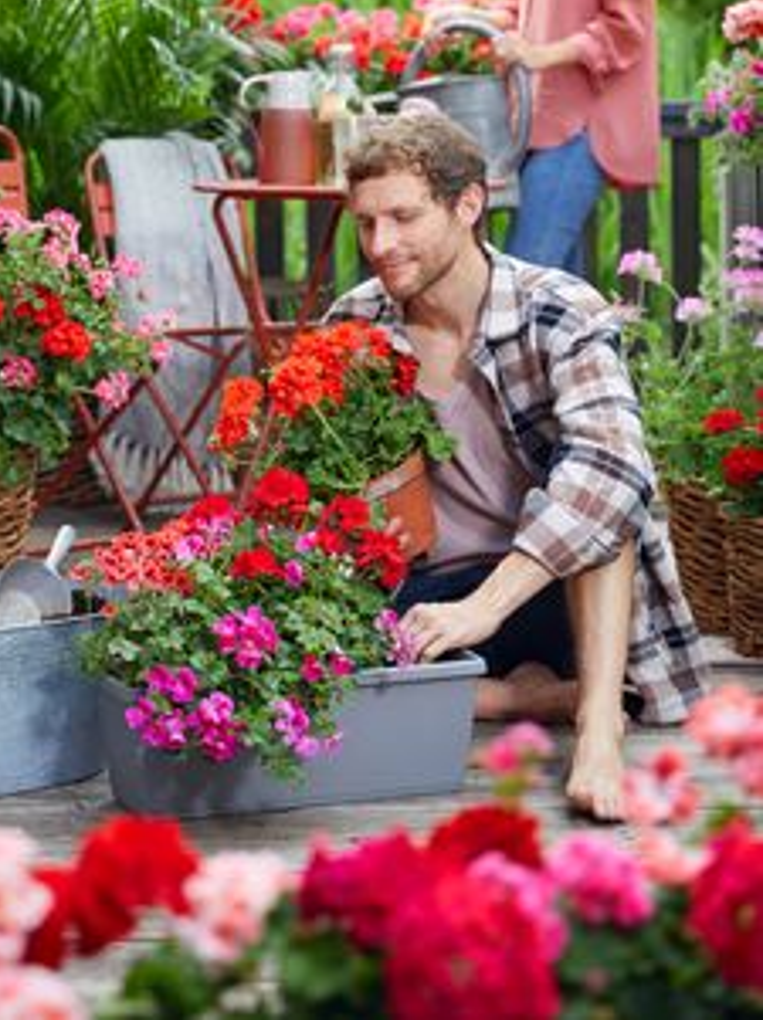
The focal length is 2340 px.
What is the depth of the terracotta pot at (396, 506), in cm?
318.2
